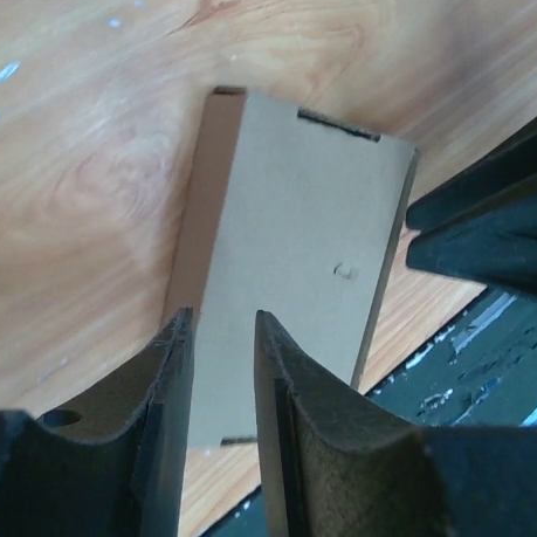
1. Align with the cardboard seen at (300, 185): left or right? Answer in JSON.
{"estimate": "right"}
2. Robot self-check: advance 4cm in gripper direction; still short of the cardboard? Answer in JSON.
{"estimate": true}
